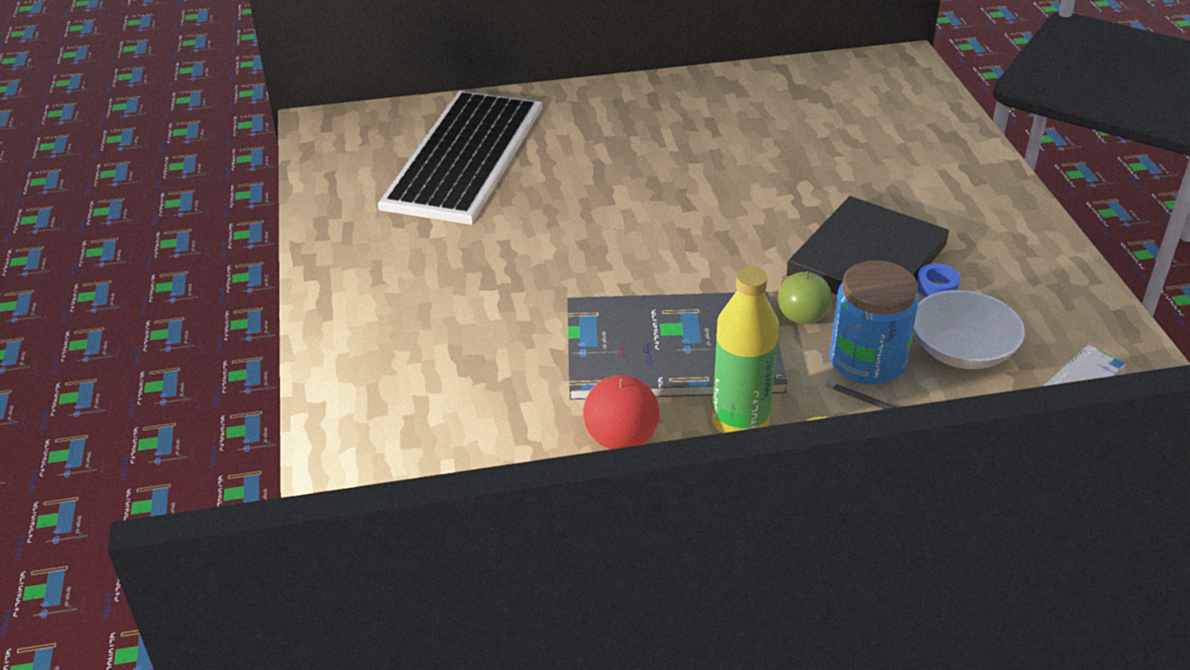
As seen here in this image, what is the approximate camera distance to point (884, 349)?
1403mm

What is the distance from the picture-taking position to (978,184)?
68.59 inches

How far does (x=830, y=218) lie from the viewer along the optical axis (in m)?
1.646

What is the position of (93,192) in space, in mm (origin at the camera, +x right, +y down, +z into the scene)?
(-1231, -350, 3203)

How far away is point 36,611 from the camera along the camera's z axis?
7.306 ft

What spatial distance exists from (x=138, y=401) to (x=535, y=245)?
4.302ft

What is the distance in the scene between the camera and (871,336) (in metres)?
1.393

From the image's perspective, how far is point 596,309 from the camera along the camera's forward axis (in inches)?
60.24

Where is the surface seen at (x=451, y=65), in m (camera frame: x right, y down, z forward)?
(-0.211, -0.397, 1.925)

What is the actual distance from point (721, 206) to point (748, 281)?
0.453 metres

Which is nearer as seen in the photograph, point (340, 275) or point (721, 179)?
point (340, 275)

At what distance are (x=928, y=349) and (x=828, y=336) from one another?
0.392 feet

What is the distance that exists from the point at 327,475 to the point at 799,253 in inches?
24.70

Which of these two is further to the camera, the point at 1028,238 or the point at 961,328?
the point at 1028,238

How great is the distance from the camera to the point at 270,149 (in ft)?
10.968

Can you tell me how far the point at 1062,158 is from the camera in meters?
3.254

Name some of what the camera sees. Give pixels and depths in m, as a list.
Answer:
- book (649, 343): 1.482 m
- keyboard (461, 158): 1.779 m

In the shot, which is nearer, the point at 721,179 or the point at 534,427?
the point at 534,427
